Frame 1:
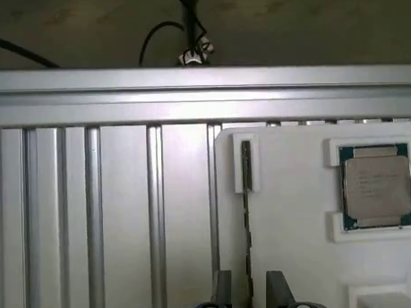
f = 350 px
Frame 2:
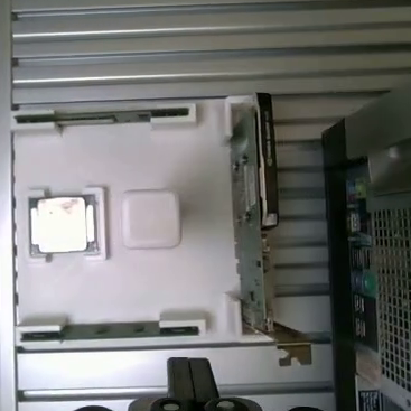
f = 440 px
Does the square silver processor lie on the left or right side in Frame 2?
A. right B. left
B. left
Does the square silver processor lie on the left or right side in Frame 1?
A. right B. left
A. right
